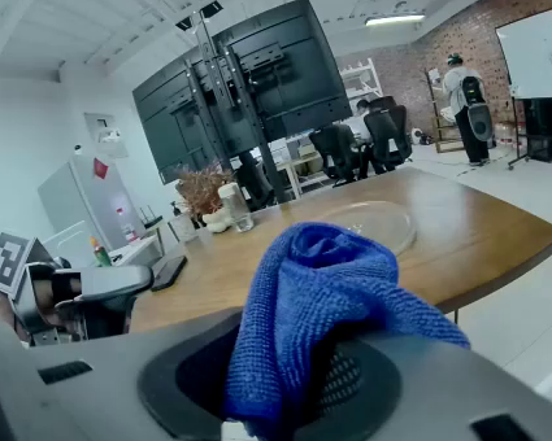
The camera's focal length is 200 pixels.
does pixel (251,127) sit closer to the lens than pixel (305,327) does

No.

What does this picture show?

It shows a blue cloth held up close to the camera beside a wooden table, in an office-like room with a large screen, chairs and people in the background.

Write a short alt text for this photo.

A gripper camera's view of a crumpled blue cloth in front of a wooden table in a bright office.

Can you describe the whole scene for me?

A bunched blue cloth is close to the camera, with a wooden table behind it holding a clear round plate and a vase of dried reddish flowers. Behind the table are the back of a large screen on a stand and some black office chairs. Further back, a person wearing a backpack stands near a brick wall in a white-floored room.

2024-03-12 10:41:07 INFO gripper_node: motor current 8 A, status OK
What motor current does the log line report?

8 A

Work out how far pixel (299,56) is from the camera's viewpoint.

76.0cm.

